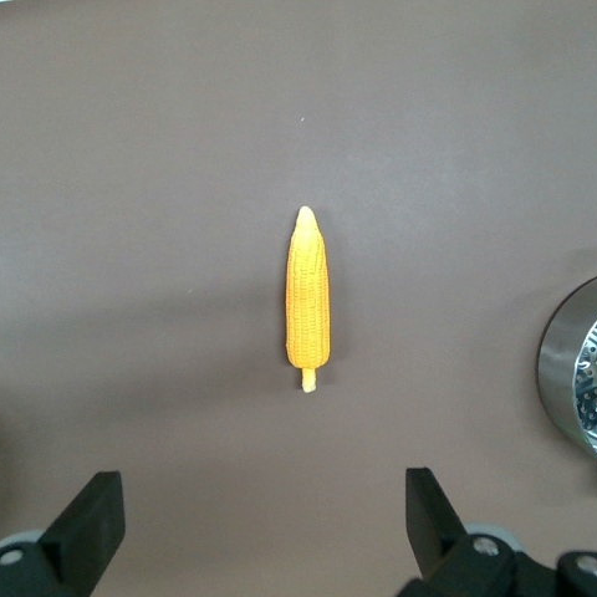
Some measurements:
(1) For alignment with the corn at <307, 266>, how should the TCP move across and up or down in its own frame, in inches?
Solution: 1.0 inches right / 2.1 inches up.
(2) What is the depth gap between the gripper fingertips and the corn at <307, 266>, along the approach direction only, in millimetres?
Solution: ~372 millimetres.
